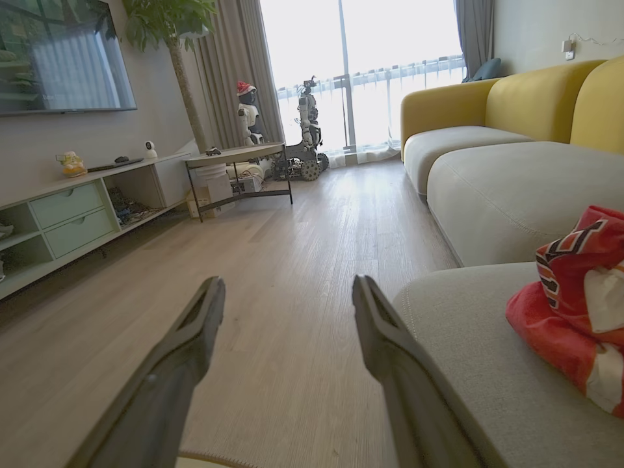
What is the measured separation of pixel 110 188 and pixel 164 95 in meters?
1.18

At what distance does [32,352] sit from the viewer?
106.1cm

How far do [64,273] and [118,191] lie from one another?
0.70 meters

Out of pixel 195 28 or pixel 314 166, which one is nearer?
pixel 195 28

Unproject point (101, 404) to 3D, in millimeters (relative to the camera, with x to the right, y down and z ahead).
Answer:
(-549, 447, 796)

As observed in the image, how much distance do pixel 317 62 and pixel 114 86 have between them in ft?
7.54

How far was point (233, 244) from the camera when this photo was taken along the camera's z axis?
6.014ft

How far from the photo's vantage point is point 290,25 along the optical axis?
142.29 inches

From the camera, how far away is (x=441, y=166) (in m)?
1.48

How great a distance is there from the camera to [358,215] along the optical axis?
1984 mm

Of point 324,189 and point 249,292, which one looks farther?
point 324,189

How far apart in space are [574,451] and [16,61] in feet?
8.05

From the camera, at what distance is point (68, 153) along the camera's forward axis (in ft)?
5.87

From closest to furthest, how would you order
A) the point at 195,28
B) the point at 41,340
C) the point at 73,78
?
the point at 41,340, the point at 73,78, the point at 195,28

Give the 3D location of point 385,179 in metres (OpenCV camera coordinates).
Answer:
(0.613, -0.456, 2.781)

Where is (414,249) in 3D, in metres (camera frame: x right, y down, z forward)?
(0.432, 0.068, 1.421)

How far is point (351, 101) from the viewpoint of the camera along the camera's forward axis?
3798 mm

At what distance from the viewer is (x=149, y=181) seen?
2166 mm

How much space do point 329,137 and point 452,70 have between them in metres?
1.47

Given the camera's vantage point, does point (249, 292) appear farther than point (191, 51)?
No

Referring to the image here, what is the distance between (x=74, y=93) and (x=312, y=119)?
212.5cm

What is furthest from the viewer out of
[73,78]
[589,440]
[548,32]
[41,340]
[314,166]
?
[314,166]

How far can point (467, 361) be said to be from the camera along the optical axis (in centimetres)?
34.7
